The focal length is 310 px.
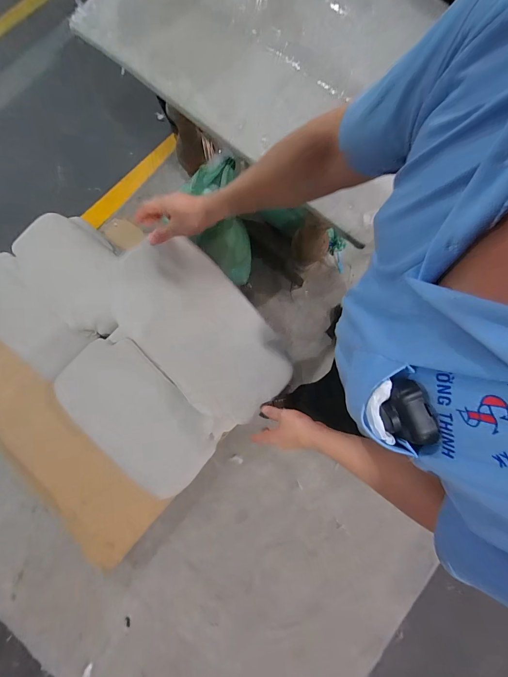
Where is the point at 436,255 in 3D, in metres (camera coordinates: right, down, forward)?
(0.137, -0.062, 0.230)

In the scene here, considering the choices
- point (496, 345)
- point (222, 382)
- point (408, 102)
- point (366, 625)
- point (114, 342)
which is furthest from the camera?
point (366, 625)

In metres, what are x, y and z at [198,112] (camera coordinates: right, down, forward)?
(-0.141, -0.574, 0.774)

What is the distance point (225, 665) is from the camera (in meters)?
1.207

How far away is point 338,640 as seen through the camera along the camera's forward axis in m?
1.228

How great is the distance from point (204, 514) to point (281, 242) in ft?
4.099

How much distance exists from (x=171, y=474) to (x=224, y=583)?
804mm

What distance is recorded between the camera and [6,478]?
1325 millimetres

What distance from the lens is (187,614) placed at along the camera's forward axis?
4.106ft

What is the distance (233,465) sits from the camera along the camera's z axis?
1333mm

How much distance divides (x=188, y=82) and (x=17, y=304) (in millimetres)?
821

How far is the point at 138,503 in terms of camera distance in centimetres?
122.7

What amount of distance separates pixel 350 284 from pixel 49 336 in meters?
1.233

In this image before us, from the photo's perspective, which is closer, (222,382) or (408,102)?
(408,102)

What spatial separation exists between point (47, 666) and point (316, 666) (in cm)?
104.4

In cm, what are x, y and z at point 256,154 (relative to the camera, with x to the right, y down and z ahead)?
(0.5, -46.0, 76.2)

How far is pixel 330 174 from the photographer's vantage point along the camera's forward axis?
42.4 cm

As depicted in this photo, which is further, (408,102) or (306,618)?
(306,618)

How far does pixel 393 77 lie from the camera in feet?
0.976

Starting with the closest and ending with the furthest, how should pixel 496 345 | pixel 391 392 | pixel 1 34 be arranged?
pixel 496 345
pixel 391 392
pixel 1 34

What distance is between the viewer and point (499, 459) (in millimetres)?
196

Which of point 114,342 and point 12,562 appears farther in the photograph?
point 12,562

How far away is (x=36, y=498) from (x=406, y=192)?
171.4 centimetres
